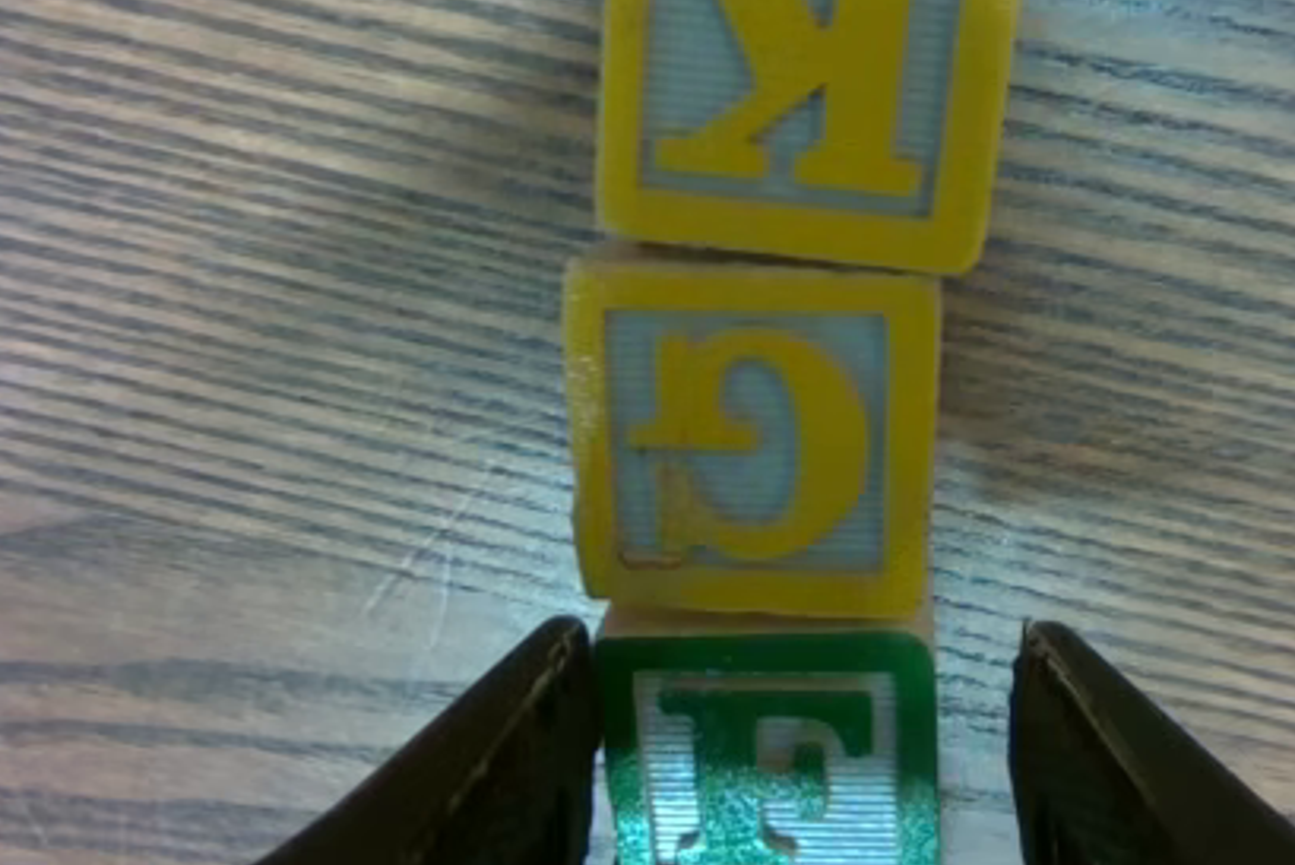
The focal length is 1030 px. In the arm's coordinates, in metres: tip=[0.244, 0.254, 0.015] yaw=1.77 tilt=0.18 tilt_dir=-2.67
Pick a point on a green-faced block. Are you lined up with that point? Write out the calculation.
Green-faced block: at (767, 727)
Where the gripper would land: (796, 677)
Error right in the image ~ -0.002 m
Error up in the image ~ 0.000 m
Image right, in the arm's axes = (cos(yaw), sin(yaw)) = (cos(1.77), sin(1.77)) = (-0.198, 0.980)
Image up, in the arm's axes = (-sin(yaw), cos(yaw)) = (-0.980, -0.198)
Move = error right * image right + error up * image up = -0.002 * (-0.198, 0.980) + 0.000 * (-0.980, -0.198) = (0.000, -0.002) m
Target = tip + move = (0.244, 0.254) + (0.000, -0.002) = (0.244, 0.252) m
Length of the move = sqrt(0.000**2 + (-0.002)**2) = 0.002 m
Lined up (within 0.02 m)? 0.002 < 0.02, so yes
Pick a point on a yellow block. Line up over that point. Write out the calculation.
Yellow block: at (748, 365)
Where the gripper would land: (796, 677)
Error right in the image ~ -0.004 m
Error up in the image ~ 0.032 m
Image right, in the arm's axes = (cos(yaw), sin(yaw)) = (cos(1.77), sin(1.77)) = (-0.198, 0.980)
Image up, in the arm's axes = (-sin(yaw), cos(yaw)) = (-0.980, -0.198)
Move = error right * image right + error up * image up = -0.004 * (-0.198, 0.980) + 0.032 * (-0.980, -0.198) = (-0.031, -0.010) m
Target = tip + move = (0.244, 0.254) + (-0.031, -0.010) = (0.213, 0.244) m
Length of the move = sqrt((-0.031)**2 + (-0.010)**2) = 0.033 m
Lined up to begin with (within 0.02 m)? 0.033 >= 0.02, so no
